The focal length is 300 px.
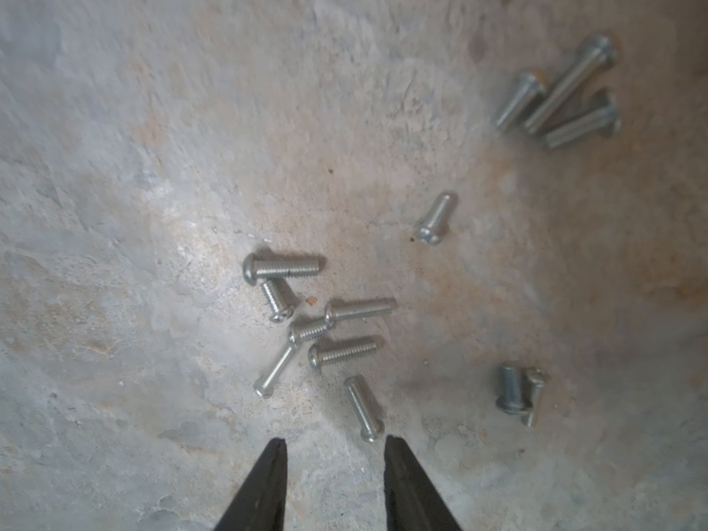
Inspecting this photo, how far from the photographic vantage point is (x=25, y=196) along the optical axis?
94 mm

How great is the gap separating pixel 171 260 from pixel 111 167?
0.107ft

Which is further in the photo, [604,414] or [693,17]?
[604,414]

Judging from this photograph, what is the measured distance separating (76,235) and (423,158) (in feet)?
0.39

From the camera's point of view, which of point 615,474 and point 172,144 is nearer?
point 172,144

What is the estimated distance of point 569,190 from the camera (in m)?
0.10

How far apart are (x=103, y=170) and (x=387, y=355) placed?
11.2 cm

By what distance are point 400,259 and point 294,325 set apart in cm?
4.3

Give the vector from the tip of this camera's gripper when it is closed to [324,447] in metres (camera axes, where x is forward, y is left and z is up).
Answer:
(0.028, 0.007, -0.015)

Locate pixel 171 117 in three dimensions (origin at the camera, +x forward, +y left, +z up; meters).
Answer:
(0.090, 0.056, 0.042)

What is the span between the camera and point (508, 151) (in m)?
0.09

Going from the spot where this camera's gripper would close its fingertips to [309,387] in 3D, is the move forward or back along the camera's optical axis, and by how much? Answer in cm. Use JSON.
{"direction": "forward", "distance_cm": 2.1}

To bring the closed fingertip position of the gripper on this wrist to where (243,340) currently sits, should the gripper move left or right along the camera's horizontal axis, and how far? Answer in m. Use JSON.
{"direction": "left", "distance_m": 0.036}

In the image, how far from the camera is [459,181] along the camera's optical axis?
95 mm

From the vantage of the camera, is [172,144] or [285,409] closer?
[172,144]

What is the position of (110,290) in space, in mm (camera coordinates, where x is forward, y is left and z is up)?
(102, 89, -8)

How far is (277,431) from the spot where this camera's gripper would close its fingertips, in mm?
38

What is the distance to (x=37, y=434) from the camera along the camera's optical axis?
0.385ft

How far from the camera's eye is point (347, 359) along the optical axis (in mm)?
106

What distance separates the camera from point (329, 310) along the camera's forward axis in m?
0.10

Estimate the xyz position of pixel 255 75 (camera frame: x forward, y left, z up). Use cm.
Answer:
(8.7, 2.9, 5.1)

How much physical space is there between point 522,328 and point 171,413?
0.455 feet

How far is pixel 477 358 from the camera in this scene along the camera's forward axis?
0.361 ft

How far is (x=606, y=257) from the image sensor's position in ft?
0.33

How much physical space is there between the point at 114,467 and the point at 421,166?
0.17 m
